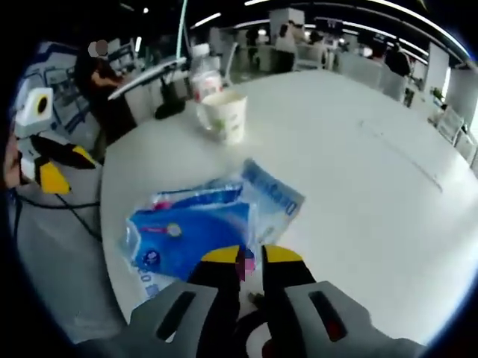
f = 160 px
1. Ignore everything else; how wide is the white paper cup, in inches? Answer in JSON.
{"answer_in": 2.6}
